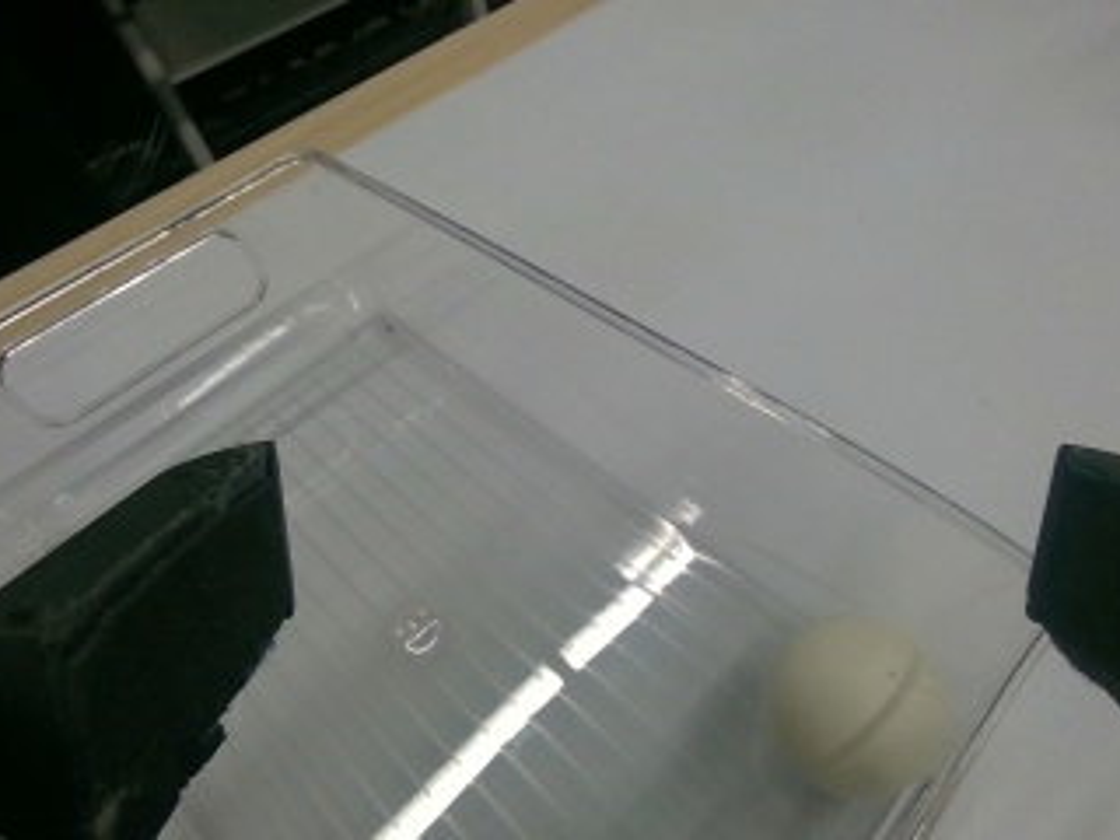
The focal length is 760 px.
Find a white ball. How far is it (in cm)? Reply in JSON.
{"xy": [855, 705], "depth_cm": 16.1}
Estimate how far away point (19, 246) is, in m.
1.25
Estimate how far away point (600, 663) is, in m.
0.21
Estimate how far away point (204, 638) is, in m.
0.07
